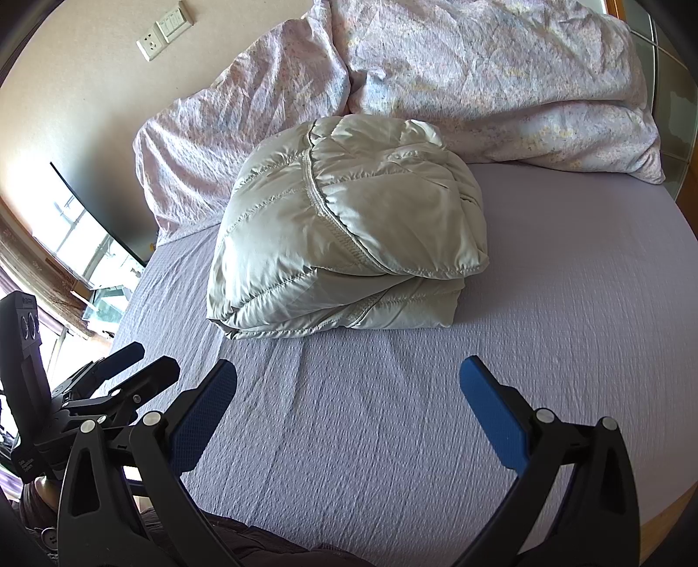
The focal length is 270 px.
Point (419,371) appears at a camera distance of 22 cm.
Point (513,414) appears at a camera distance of 6 cm.
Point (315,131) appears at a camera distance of 29 cm.
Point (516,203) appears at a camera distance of 28 cm.
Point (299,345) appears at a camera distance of 27 cm.
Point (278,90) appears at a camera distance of 34 cm.
